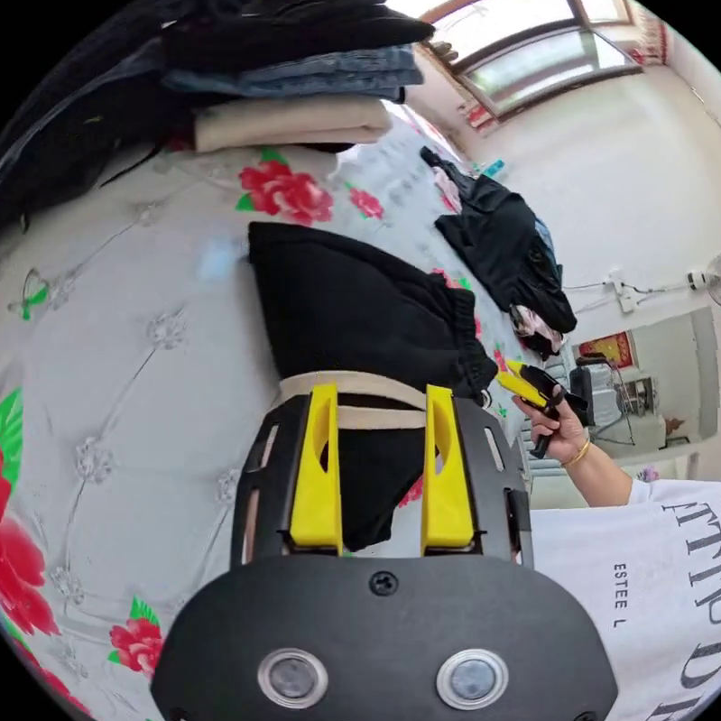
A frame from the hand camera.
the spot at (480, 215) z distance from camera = 0.825 m
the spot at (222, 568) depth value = 0.159 m
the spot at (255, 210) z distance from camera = 0.307 m
